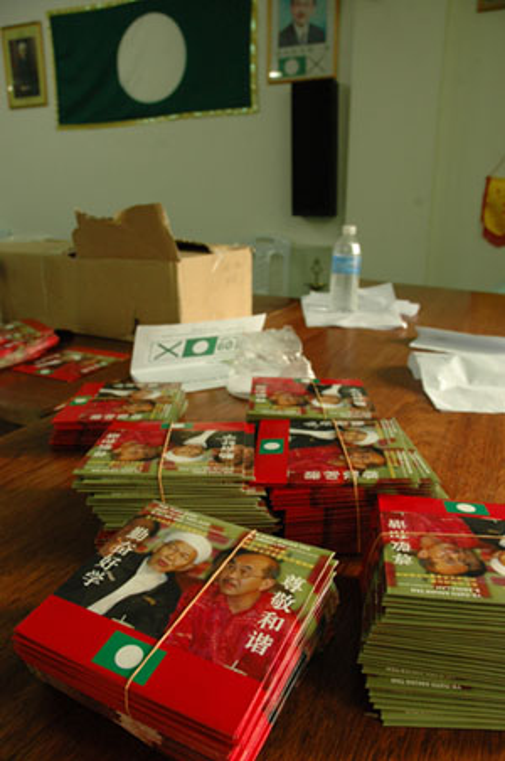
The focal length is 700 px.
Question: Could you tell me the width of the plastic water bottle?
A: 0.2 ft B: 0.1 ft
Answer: A

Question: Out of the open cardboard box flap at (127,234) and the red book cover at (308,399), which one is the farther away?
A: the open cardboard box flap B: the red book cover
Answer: A

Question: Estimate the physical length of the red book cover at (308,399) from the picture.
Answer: 0.6 ft.

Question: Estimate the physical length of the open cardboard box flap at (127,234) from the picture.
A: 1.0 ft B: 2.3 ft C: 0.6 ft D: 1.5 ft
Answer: C

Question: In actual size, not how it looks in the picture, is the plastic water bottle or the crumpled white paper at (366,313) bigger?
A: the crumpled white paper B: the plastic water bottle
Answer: A

